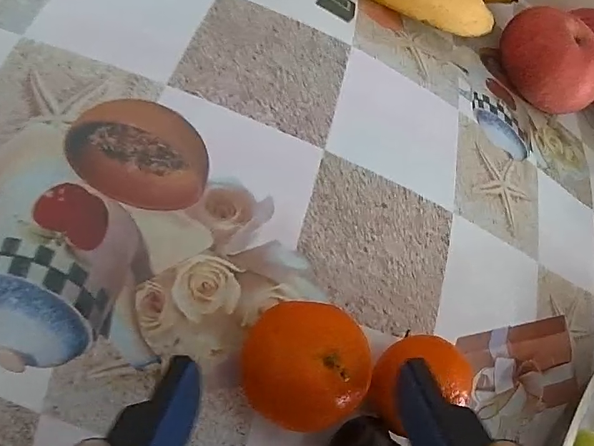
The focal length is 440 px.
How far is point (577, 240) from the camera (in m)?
0.232
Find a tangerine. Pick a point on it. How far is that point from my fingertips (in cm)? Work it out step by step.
Where the fingertips would meet: at (293, 363), depth ≈ 13.1 cm
Tangerine: at (304, 359), depth ≈ 11.5 cm
Forward = object depth − fingertip depth = 11.5 − 13.1 = -1.6 cm
Right of the fingertips ≈ 0.3 cm
Down from the fingertips ≈ -0.5 cm
Distance = √(forward² + right² + down²) = √((-1.6)² + 0.3² + (-0.5)²) = 1.7 cm
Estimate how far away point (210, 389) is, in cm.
13.4
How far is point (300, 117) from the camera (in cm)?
17.1
